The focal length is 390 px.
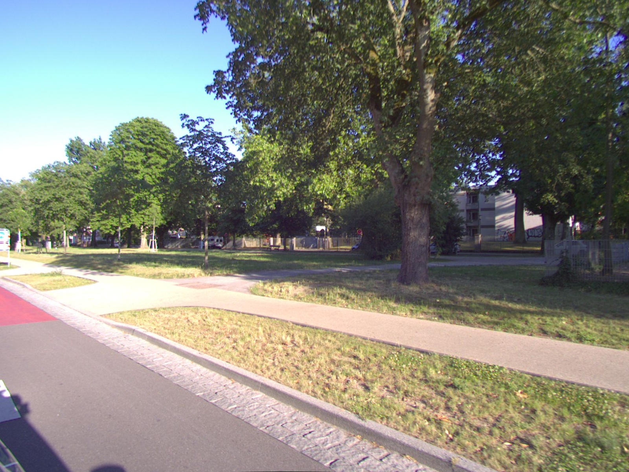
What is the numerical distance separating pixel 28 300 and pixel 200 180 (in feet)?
25.3

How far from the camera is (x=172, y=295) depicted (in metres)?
9.96

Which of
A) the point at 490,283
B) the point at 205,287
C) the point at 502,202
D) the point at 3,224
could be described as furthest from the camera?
the point at 502,202

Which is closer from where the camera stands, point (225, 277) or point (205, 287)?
point (205, 287)

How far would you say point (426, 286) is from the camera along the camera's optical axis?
29.2ft

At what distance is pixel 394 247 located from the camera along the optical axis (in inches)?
877

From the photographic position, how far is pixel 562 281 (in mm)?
9546

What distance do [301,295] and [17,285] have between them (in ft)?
33.9

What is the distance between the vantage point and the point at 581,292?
8.43 m

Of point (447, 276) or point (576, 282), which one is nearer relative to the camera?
point (576, 282)

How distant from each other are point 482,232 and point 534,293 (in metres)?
64.6

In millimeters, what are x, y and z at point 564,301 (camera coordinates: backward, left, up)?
(-7234, -4410, -1117)

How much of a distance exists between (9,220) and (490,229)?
68471 mm

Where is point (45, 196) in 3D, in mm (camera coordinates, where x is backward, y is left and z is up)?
(-27338, 19605, 2762)

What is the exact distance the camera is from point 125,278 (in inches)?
592

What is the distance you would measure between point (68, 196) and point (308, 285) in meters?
28.0

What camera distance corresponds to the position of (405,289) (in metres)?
8.66

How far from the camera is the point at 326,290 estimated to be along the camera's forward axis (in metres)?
9.24

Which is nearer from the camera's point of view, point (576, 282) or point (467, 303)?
point (467, 303)

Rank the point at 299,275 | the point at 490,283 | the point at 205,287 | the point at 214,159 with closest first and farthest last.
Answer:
the point at 490,283, the point at 205,287, the point at 299,275, the point at 214,159

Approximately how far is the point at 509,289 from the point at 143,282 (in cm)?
1126

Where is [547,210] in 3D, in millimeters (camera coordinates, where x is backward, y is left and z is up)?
(-26463, -15023, 1627)

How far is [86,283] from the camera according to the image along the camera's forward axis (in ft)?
43.6
